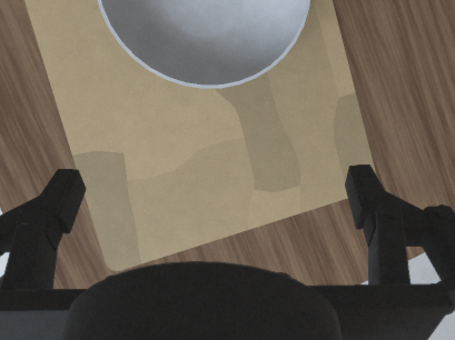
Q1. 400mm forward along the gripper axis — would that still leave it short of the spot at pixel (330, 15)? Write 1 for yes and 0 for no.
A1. 0

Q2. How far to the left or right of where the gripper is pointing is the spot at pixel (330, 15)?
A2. right 102mm

